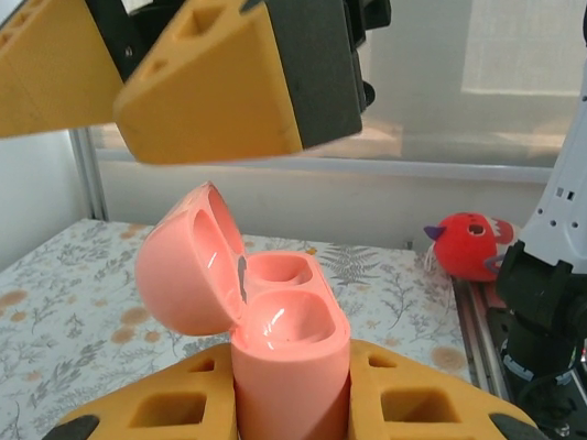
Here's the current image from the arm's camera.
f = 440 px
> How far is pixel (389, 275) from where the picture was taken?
26.4 inches.
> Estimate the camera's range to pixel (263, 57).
3.5 inches.
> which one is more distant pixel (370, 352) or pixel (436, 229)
Pixel (436, 229).
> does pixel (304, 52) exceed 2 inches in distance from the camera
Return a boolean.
True
